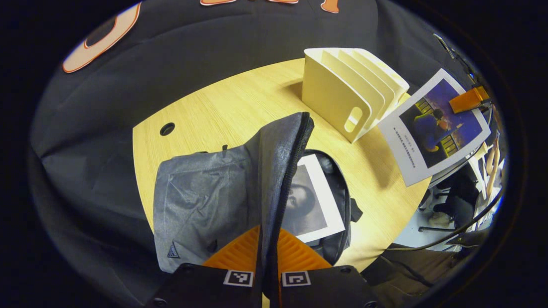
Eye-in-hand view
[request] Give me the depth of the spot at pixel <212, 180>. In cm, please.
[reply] It's about 29.1 centimeters away.
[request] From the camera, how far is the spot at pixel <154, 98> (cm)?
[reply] Looks like 39.7 centimeters.
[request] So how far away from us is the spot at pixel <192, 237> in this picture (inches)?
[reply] Approximately 8.6 inches.
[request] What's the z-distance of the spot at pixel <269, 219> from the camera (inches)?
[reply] I'd say 4.5 inches.
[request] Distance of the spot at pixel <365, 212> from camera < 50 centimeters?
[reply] Yep.
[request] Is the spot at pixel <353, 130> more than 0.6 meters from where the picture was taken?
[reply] Nope.
